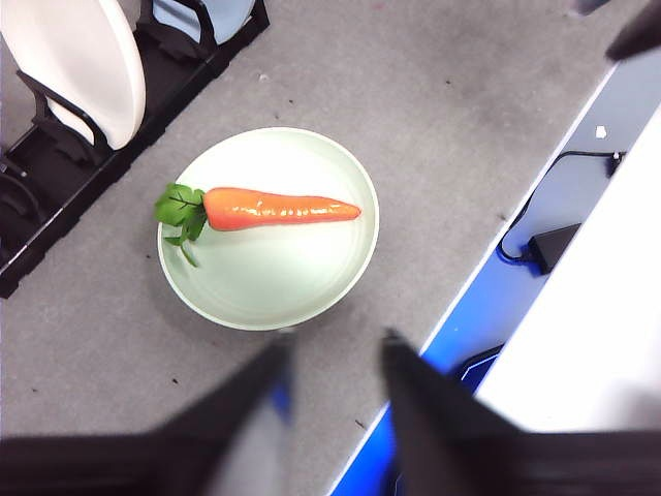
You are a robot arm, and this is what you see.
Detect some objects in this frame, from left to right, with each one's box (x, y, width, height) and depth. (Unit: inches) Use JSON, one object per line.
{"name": "black dish rack", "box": [0, 0, 270, 299], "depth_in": 19.0}
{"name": "white plate", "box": [1, 0, 145, 149], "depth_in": 17.5}
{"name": "orange toy carrot", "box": [155, 183, 205, 84], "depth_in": 16.5}
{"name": "white plate", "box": [158, 128, 221, 203], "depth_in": 16.6}

